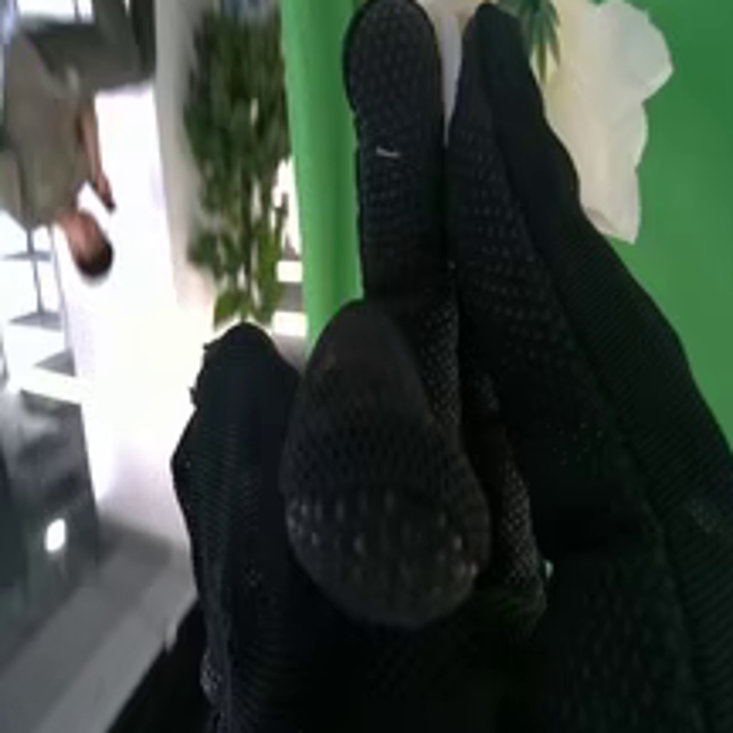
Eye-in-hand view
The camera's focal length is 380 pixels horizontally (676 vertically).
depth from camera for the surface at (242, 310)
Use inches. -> I'd estimate 110.5 in.
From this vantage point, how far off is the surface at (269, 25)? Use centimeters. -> Somewhere near 241.0 cm.
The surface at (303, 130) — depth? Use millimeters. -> 1184 mm, roughly.
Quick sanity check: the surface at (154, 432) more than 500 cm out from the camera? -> No.
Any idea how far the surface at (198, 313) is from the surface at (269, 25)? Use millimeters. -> Roughly 1189 mm.
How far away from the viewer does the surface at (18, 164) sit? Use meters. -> Roughly 1.915 m from the viewpoint.
